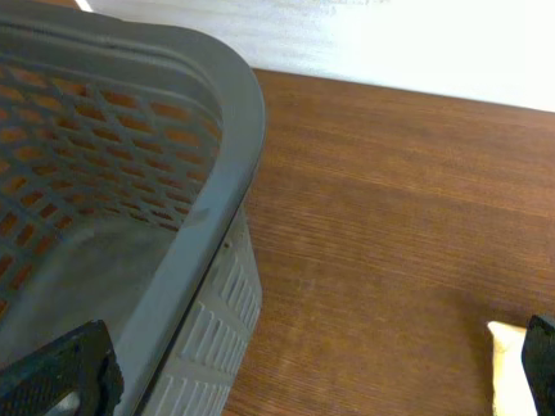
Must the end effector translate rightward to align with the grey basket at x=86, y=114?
no
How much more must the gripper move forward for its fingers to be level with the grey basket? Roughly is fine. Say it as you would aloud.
twenty-three centimetres
